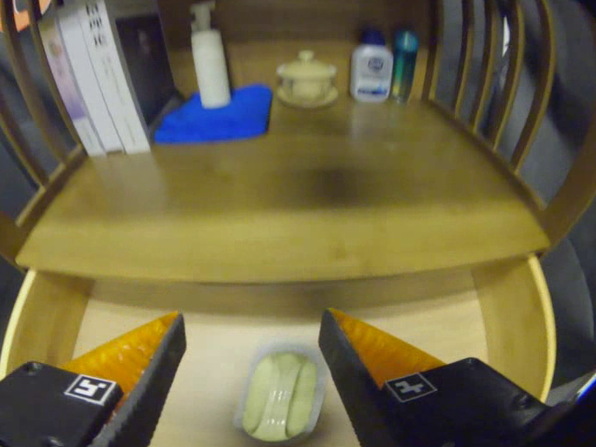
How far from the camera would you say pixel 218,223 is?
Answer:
0.212 m
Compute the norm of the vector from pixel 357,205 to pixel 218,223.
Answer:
0.114 m
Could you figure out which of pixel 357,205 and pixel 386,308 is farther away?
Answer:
Pixel 386,308
